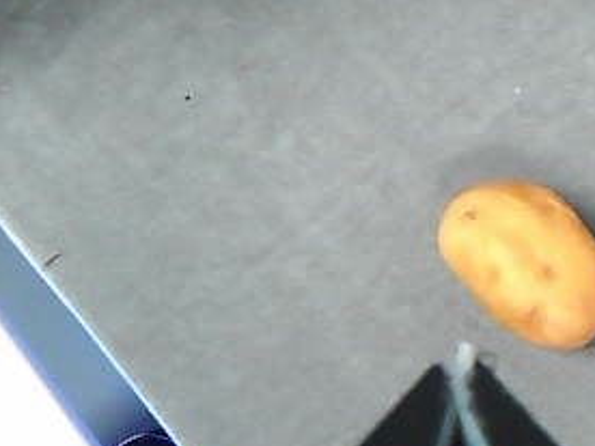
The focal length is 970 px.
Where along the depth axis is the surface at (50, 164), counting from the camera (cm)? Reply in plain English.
The depth of the surface at (50, 164) is 54.4 centimetres.
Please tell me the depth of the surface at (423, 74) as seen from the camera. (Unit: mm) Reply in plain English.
The surface at (423, 74) appears at a camera distance of 523 millimetres.
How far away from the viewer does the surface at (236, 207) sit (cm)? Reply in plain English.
The range from the camera to the surface at (236, 207) is 51.6 centimetres.
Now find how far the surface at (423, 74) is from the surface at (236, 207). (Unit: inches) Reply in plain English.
The distance separating the surface at (236, 207) and the surface at (423, 74) is roughly 4.8 inches.
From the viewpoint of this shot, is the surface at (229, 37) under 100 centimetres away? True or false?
true
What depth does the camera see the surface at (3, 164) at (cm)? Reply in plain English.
The surface at (3, 164) sits 54.9 centimetres from the camera.
